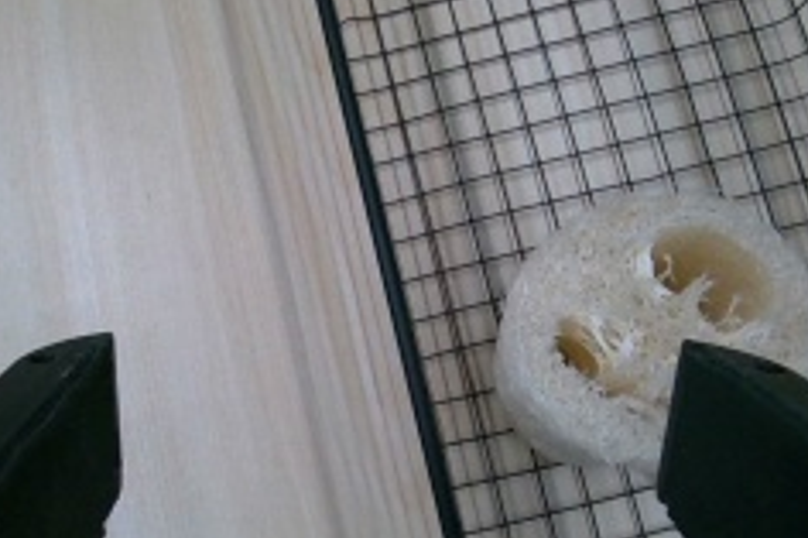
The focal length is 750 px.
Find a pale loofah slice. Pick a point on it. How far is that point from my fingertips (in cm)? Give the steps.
Where the fingertips would meet: pixel (376, 365), depth ≈ 11.2 cm
Pale loofah slice: pixel (638, 313), depth ≈ 15.2 cm
Ahead = object depth − fingertip depth = 15.2 − 11.2 = 4.0 cm
Right of the fingertips ≈ 5.7 cm
Down from the fingertips ≈ -0.8 cm
Distance = √(ahead² + right² + down²) = √(4.0² + 5.7² + (-0.8)²) = 7.0 cm
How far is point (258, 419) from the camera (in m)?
0.237
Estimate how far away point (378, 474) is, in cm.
23.0
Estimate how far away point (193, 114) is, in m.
0.254
